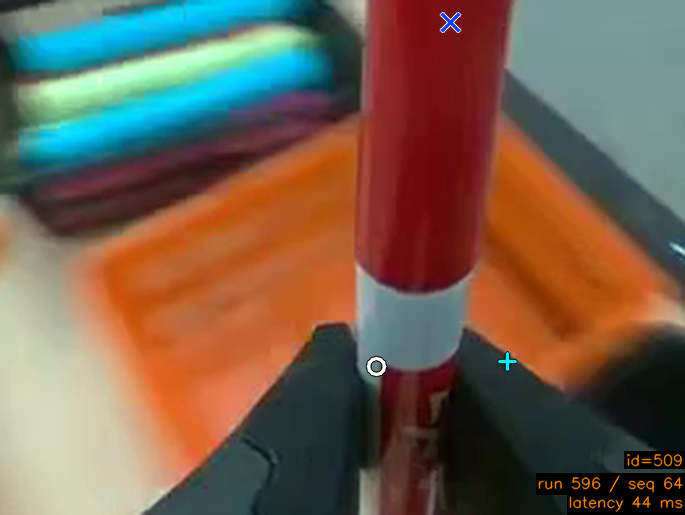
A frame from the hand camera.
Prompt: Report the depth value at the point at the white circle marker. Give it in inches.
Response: 3.5 inches

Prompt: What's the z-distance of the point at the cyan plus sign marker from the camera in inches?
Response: 3.8 inches

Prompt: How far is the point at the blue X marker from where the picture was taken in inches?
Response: 2.6 inches

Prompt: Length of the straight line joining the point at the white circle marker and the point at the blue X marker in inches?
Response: 1.5 inches

